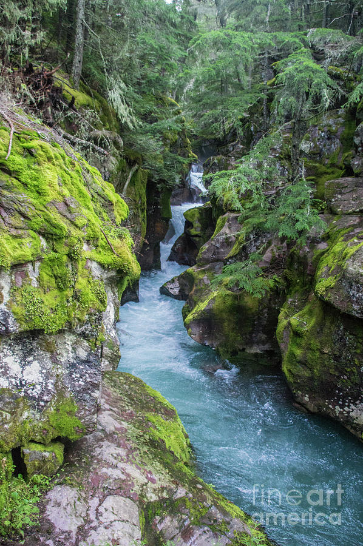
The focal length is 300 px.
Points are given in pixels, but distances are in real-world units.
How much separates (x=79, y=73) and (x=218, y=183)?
6.50 m

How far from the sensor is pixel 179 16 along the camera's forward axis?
13.8 meters

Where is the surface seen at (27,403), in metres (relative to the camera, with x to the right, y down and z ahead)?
(-1.55, 1.32, 3.05)

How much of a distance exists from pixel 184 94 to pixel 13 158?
1819 centimetres

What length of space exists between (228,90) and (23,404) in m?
18.2

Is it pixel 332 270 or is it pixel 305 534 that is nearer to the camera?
pixel 305 534

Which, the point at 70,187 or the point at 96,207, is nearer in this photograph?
the point at 70,187

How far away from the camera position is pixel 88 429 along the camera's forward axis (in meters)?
3.50

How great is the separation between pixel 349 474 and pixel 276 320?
3.81 meters

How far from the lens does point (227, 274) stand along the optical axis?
8.19 metres

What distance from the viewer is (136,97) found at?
11.5 m

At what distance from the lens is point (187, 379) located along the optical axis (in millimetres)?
8438

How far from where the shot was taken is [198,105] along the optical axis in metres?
16.2

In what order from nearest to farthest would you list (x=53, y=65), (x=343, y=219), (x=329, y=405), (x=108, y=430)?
1. (x=108, y=430)
2. (x=329, y=405)
3. (x=343, y=219)
4. (x=53, y=65)

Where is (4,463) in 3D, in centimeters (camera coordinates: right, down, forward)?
(-163, 175, 279)

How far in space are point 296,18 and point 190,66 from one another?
8765 mm

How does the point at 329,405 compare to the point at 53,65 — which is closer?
the point at 329,405

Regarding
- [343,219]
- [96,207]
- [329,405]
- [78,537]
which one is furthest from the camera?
[343,219]

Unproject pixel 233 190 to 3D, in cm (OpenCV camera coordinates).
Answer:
(124, -197, 723)

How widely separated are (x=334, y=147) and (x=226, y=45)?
24.3 feet

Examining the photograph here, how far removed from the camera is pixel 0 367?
2.89 m

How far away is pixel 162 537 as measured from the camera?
9.89 feet

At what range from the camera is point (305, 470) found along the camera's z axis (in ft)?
17.8
